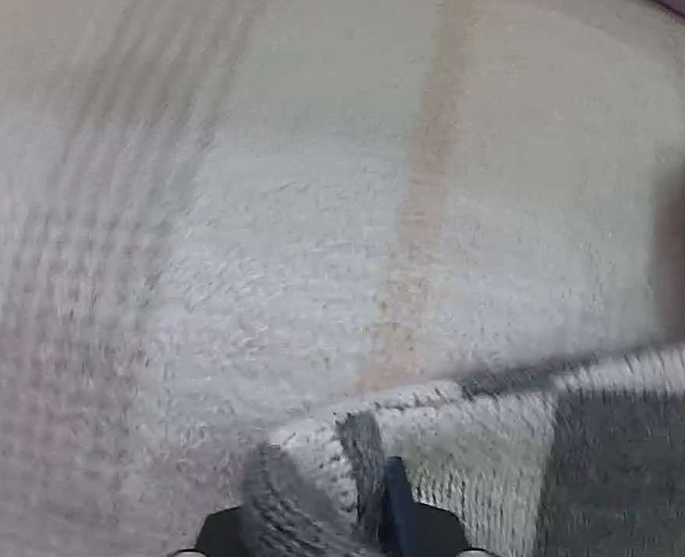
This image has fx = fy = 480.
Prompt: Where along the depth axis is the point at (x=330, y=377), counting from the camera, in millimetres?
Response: 122 mm

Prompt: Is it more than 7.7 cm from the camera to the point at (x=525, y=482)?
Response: yes

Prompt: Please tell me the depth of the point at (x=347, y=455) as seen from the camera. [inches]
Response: 4.0 in

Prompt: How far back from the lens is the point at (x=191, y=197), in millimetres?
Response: 128 mm

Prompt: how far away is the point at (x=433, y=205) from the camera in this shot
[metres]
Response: 0.132 m

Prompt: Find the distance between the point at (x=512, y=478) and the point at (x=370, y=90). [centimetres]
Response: 11.6 cm

